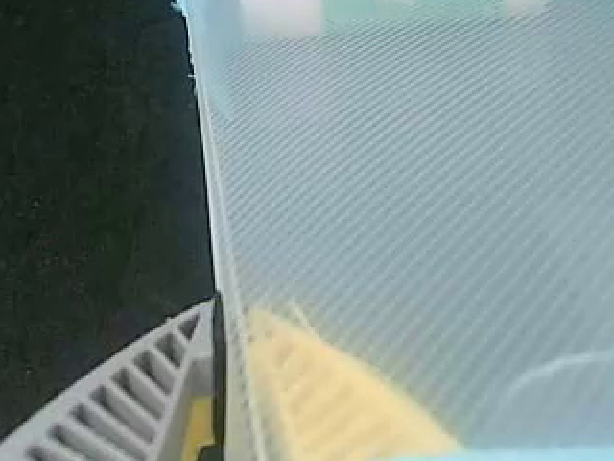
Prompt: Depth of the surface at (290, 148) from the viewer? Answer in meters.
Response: Roughly 0.226 meters.

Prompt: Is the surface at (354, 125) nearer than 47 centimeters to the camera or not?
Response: Yes.

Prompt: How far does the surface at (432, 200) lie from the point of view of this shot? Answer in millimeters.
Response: Roughly 217 millimeters.

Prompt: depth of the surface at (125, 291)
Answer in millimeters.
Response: Roughly 232 millimeters.

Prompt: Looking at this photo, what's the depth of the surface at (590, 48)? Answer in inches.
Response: Roughly 9.2 inches.

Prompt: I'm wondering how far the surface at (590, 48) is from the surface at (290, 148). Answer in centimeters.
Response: Roughly 8.5 centimeters.

